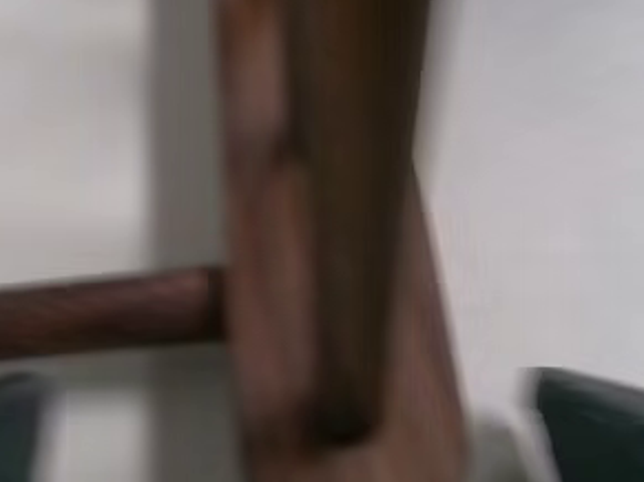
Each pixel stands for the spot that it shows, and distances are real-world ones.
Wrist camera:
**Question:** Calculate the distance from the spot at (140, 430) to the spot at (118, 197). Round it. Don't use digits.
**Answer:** Four centimetres.

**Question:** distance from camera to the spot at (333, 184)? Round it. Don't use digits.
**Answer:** Six centimetres.

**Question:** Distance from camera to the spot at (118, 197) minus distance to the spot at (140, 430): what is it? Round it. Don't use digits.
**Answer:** Two centimetres.

